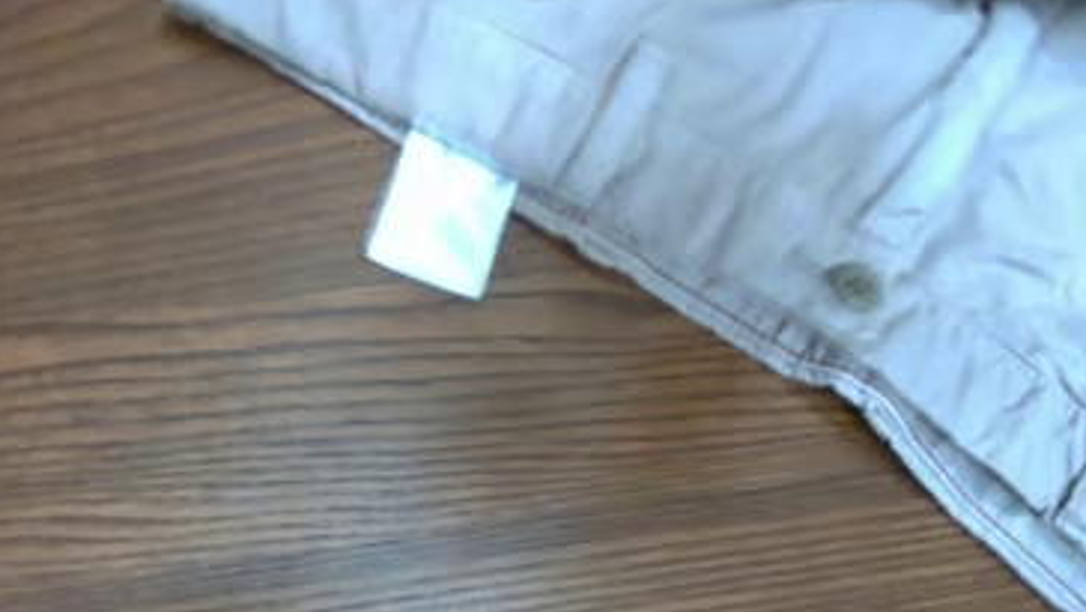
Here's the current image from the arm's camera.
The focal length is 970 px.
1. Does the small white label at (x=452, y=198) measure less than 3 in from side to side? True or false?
True.
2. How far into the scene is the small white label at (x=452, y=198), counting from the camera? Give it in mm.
296
